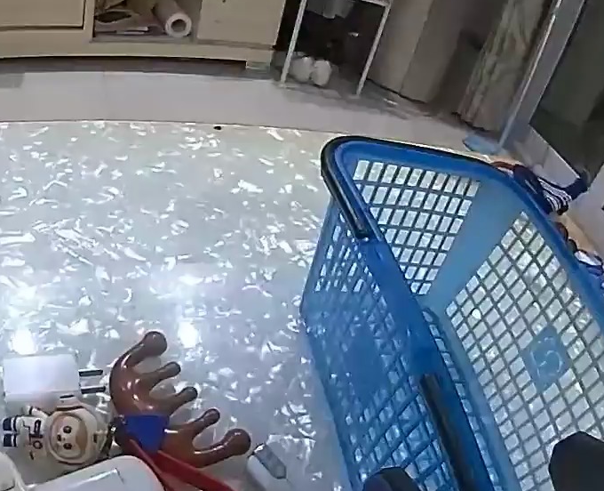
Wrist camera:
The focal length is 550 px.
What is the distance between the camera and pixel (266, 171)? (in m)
Roughly 0.566 meters from the viewpoint.
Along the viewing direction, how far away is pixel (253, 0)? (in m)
Roughly 1.671 meters from the viewpoint.
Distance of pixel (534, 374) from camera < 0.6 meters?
yes
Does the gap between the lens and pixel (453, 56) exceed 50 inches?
yes
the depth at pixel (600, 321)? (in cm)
Pixel (600, 321) sits about 33.9 centimeters away.
